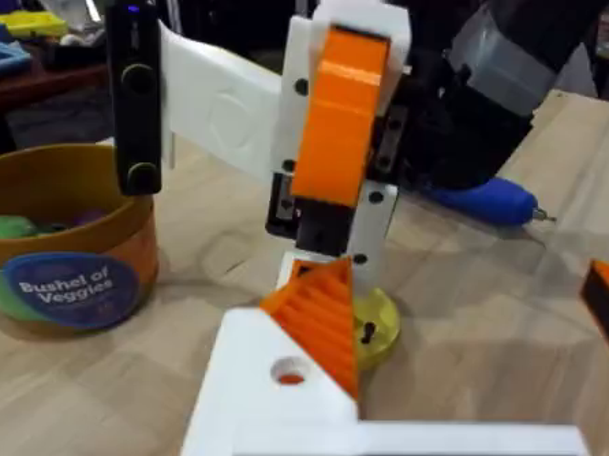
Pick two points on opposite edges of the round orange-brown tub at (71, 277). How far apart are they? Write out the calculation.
Actual size ~ 16.3 cm
Edges: (4, 155), (119, 320)
Apparent size = sqrt((119 - 4)**2 + (320 - 155)**2) = 201 px
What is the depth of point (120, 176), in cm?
30.4
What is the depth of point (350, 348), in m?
0.15
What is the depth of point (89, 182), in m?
0.43
